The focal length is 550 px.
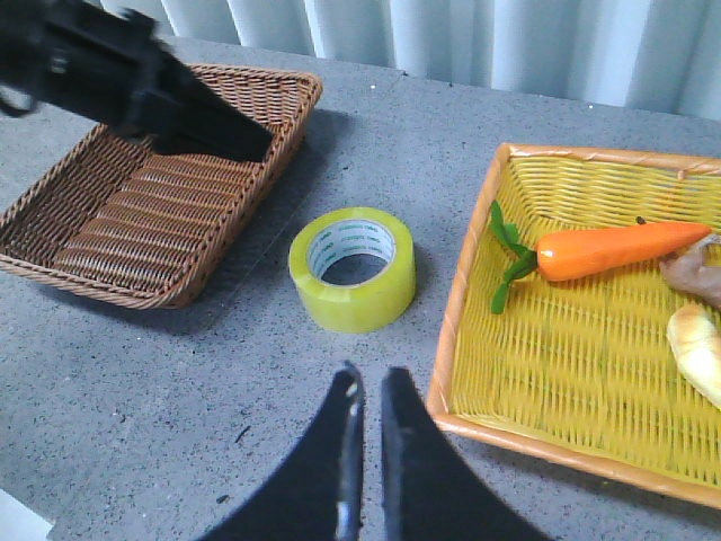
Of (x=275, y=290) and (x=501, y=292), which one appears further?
(x=275, y=290)

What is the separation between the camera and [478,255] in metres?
0.438

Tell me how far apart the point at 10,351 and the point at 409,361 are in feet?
1.237

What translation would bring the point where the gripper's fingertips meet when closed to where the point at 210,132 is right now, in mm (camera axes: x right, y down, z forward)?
(-96, -110, 225)

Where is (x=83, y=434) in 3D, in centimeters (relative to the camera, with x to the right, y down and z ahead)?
(-23.0, 14.4, 45.6)

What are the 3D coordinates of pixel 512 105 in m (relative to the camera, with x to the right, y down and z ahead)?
(0.174, -0.182, 0.657)

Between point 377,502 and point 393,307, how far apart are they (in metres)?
0.155

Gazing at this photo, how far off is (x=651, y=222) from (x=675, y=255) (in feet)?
0.105

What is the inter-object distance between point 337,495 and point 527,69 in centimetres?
67.6

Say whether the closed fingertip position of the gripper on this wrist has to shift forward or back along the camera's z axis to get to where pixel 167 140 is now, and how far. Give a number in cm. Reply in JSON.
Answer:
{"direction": "forward", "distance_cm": 20.8}

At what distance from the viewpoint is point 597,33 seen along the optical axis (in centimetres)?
61.4

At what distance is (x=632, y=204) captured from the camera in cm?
48.6

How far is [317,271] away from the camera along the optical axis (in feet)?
1.679

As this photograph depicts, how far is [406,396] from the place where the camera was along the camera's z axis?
3.90 inches

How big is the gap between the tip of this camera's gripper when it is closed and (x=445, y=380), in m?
0.264

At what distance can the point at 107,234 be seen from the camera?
591 millimetres

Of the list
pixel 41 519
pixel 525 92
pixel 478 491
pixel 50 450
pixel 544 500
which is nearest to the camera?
pixel 478 491

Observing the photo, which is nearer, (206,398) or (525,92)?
(206,398)

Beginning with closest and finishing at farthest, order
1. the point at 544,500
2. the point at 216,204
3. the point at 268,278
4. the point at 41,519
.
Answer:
the point at 544,500 < the point at 41,519 < the point at 268,278 < the point at 216,204

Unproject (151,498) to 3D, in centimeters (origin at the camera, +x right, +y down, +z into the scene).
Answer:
(-15.9, 17.8, 41.3)

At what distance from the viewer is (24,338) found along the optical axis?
0.531 metres

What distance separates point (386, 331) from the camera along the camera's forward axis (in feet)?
1.570

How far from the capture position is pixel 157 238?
575 millimetres

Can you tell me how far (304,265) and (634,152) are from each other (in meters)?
0.297

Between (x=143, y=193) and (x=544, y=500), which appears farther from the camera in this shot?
(x=143, y=193)

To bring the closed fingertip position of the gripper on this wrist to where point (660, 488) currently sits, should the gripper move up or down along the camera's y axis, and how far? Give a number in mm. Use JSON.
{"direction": "down", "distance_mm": 93}

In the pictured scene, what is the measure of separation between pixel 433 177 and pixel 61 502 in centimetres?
44.3
